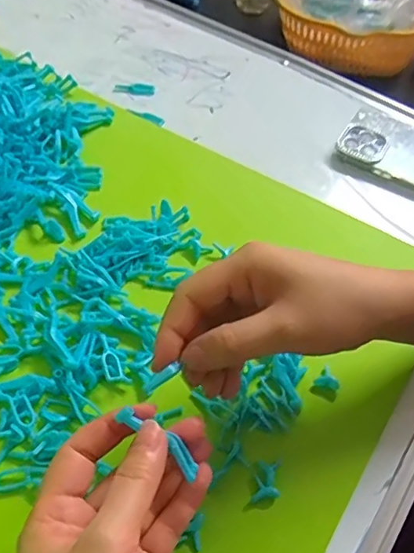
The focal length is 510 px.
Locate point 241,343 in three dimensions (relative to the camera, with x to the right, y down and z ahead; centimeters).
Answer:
(1.9, 3.6, 26.7)

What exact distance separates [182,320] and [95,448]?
79 mm

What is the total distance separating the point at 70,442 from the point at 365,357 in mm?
207

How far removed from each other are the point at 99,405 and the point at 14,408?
0.170ft

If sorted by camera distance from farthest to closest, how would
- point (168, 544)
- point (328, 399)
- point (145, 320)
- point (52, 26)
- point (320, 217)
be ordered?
point (52, 26), point (320, 217), point (145, 320), point (328, 399), point (168, 544)

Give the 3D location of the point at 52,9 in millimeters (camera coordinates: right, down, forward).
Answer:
(-163, -287, 631)

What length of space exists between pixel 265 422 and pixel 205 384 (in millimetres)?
65

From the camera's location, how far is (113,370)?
36.1 cm

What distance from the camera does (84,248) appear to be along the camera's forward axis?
0.418 meters

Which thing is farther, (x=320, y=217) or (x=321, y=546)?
(x=320, y=217)

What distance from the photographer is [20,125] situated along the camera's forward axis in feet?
1.579

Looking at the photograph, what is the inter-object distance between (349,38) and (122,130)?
32.8 centimetres

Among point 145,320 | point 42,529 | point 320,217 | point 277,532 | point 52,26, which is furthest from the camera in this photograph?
point 52,26

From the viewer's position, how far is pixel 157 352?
0.283 m

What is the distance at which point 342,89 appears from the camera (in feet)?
1.793

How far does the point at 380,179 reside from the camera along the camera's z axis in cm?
47.1

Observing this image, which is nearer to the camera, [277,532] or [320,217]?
[277,532]

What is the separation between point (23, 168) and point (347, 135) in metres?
0.289

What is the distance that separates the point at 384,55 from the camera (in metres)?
0.663

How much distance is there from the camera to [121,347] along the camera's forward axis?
1.235ft

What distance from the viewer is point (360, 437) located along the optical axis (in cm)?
33.6

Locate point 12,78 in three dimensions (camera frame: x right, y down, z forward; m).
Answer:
(-0.174, -0.178, 0.528)
